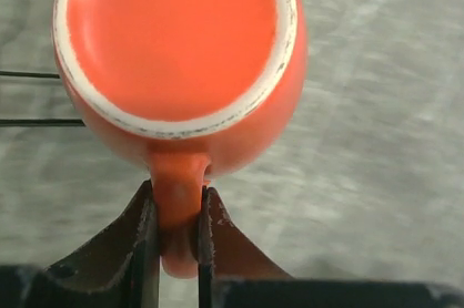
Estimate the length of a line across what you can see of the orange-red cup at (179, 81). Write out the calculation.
Actual size: about 5.6 cm
Endpoints: (92, 130), (302, 14)
Size in pixels = sqrt((302 - 92)^2 + (130 - 14)^2) = 240 px
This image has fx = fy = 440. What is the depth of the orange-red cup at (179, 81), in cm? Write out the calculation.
Distance = focal length * actual size / size in pixels = 440 * 5.6 / 240 = 10.3 cm
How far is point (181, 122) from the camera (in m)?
0.10
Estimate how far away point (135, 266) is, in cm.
8.2
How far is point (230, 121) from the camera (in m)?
0.10
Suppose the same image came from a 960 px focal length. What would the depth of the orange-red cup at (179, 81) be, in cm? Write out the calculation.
Distance = focal length * actual size / size in pixels = 960 * 5.6 / 240 = 22.4 cm
